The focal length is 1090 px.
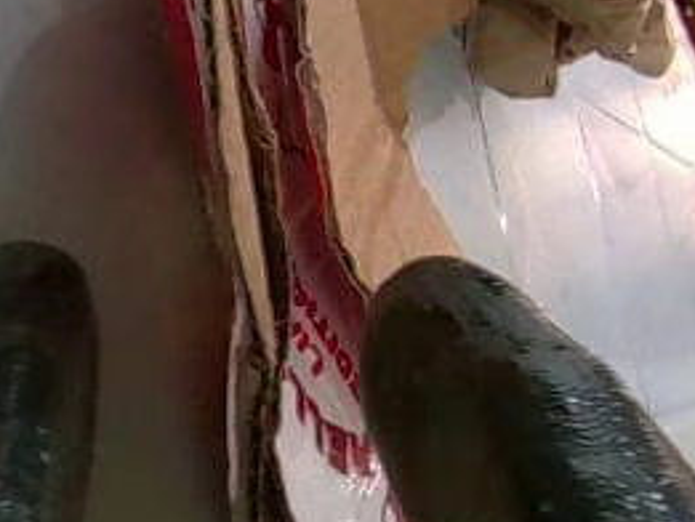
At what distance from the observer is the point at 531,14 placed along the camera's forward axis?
259 millimetres

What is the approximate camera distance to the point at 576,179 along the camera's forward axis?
34.1 centimetres

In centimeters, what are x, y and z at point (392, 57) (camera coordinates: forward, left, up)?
(20.2, -0.8, 3.8)

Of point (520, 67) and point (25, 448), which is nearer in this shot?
point (25, 448)

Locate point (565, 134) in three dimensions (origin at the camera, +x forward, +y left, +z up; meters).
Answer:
(0.341, -0.064, 0.038)

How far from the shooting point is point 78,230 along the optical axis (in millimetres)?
113

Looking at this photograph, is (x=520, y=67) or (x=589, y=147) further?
(x=589, y=147)

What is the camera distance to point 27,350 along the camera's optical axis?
0.282ft

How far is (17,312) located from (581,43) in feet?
0.624

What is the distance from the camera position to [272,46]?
143 millimetres

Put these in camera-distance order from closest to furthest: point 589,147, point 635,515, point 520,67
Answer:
point 635,515 < point 520,67 < point 589,147

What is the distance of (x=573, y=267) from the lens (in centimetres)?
31.2

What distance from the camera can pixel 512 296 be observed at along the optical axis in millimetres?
96

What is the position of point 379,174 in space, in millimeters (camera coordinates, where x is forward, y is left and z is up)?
(169, -4, 13)

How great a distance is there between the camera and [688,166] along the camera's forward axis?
559 millimetres

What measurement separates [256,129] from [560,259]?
0.616 feet

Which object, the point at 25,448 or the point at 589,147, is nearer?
the point at 25,448

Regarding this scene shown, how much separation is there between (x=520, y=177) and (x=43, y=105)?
0.619 ft

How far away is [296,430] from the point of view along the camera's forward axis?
12.3 cm

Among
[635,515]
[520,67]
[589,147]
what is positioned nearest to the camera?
[635,515]

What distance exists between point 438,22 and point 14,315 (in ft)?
0.472

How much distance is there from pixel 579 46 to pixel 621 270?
12.7cm

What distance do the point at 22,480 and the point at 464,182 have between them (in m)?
0.182
